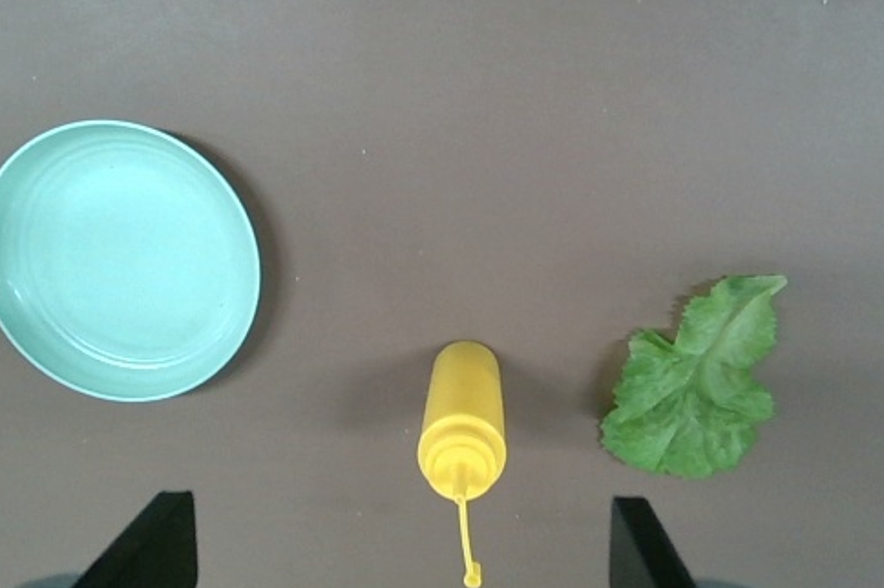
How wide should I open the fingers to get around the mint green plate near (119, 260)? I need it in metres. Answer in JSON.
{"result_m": 0.197}
